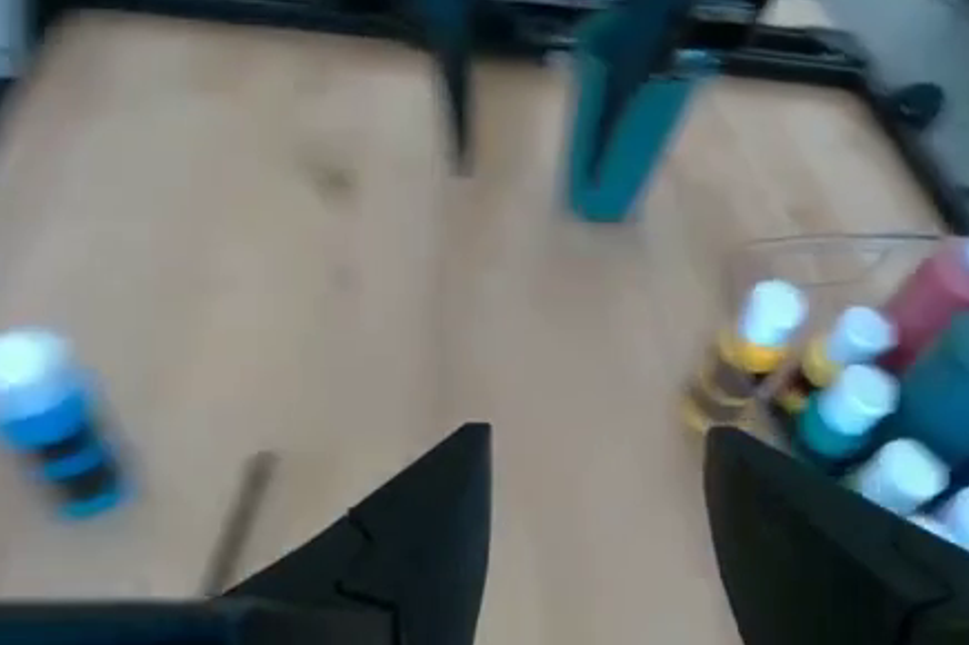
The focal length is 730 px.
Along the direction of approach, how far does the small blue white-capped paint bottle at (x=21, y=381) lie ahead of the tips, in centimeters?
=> Around 14.2 cm to go.
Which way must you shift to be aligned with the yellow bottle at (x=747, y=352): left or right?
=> Right, as far as I can tell.
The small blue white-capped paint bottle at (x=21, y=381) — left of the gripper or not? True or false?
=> True
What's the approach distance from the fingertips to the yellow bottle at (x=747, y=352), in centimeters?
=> Approx. 24.3 cm.
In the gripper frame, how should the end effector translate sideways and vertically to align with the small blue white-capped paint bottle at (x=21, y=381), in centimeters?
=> Move the gripper 19.9 cm left and 5.2 cm down.
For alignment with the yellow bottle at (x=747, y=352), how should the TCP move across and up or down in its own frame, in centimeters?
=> The alignment correction needed for the yellow bottle at (x=747, y=352) in the gripper frame is 9.5 cm right and 8.2 cm down.
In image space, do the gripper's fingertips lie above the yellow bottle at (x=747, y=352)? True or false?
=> False.
